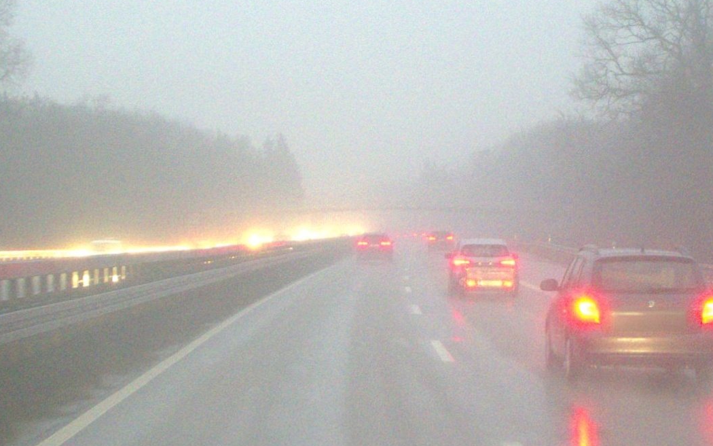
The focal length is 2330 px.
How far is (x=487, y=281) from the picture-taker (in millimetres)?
56422

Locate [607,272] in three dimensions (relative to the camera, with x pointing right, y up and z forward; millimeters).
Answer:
(2519, -496, 23336)

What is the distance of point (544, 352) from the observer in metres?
23.4

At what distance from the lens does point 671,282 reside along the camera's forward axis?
918 inches

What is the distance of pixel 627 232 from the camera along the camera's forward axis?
23403mm

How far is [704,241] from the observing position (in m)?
23.4

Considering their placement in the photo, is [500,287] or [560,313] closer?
[560,313]

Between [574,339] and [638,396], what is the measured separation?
851 mm

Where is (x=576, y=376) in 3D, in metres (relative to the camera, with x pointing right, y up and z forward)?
(2.23, -1.54, 23.56)

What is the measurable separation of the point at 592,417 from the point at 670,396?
0.82m

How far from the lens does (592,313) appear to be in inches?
924

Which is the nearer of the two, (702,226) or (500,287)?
(702,226)

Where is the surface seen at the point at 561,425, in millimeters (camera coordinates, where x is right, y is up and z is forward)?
(2073, -2027, 23474)

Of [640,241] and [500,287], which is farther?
[500,287]

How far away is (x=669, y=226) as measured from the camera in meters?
23.3

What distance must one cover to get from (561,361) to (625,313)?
80cm

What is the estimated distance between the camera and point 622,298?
2341 cm

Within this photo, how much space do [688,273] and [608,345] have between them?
1078 millimetres

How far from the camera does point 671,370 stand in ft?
76.5

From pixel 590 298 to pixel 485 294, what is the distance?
33035mm

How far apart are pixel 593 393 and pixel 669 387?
0.77 metres
